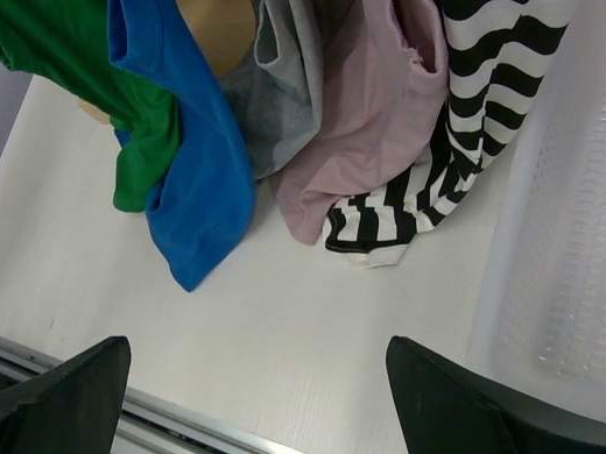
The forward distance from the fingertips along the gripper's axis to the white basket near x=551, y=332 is 127 mm.
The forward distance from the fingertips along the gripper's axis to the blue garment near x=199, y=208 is 318 mm.
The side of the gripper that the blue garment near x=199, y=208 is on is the left.
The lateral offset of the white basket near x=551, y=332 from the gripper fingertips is 240 mm right.
